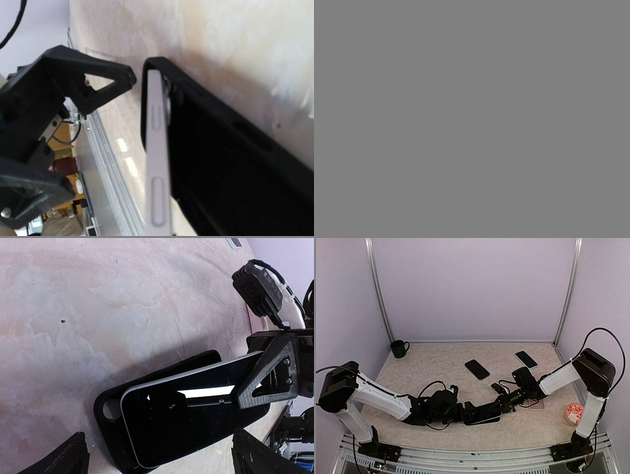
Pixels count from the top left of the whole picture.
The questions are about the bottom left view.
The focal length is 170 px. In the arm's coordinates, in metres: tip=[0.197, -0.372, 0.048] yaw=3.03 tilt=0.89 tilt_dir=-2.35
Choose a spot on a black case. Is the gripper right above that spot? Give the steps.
Black case: at (102, 426)
Where the gripper would land: (136, 433)
Offset right in the image ≈ -0.021 m
Offset up in the image ≈ 0.005 m
Image right, in the arm's axes = (cos(yaw), sin(yaw)) = (cos(3.03), sin(3.03)) = (-0.994, 0.111)
Image up, in the arm's axes = (-sin(yaw), cos(yaw)) = (-0.111, -0.994)
Move = offset right · image right + offset up · image up = -0.021 · (-0.994, 0.111) + 0.005 · (-0.111, -0.994) = (0.020, -0.007) m
Goal = tip + move = (0.197, -0.372) + (0.020, -0.007) = (0.217, -0.379) m
Distance to move = √(0.020² + (-0.007)²) = 0.021 m
Lined up (within 0.02 m)? 0.021 ≥ 0.02, so no
